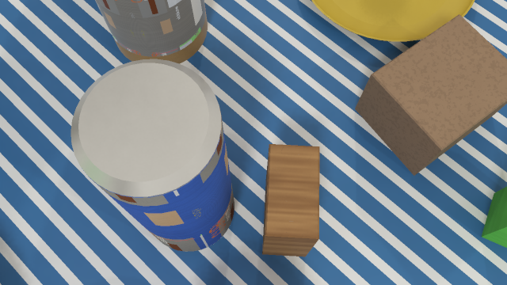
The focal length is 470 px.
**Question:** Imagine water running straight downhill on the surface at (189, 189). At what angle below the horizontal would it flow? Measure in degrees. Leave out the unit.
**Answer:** 90

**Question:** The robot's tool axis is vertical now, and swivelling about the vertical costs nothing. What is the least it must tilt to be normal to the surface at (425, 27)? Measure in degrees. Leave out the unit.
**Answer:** 21

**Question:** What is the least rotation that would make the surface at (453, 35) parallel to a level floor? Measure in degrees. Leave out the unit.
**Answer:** 0

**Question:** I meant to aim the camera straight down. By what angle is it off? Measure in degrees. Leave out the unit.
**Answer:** 21

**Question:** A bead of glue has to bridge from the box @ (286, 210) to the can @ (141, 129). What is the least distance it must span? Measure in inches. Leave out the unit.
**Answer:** 0.7

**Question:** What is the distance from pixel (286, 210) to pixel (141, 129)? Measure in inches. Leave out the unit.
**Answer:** 3.5

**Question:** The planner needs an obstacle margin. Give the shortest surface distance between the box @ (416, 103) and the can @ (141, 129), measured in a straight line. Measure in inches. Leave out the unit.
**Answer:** 3.9

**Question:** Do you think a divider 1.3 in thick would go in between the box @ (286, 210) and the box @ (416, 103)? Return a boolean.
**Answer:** True

